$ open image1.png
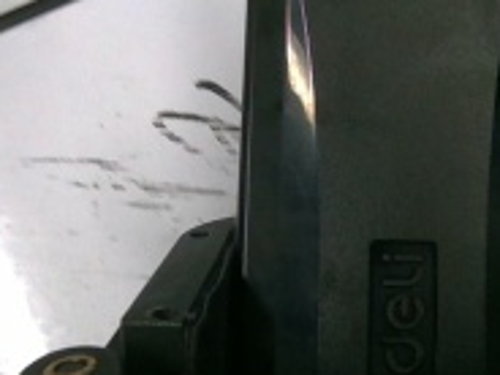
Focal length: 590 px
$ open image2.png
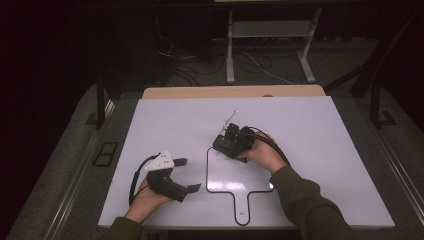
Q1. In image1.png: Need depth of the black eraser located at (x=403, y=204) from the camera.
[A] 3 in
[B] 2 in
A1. [A] 3 in

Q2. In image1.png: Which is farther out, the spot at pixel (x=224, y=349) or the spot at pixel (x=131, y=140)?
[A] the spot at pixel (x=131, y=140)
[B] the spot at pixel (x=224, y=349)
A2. [A] the spot at pixel (x=131, y=140)

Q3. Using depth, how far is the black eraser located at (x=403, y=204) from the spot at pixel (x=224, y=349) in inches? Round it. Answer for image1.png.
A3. 1 in

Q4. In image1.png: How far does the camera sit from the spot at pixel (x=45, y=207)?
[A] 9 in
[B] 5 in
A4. [B] 5 in

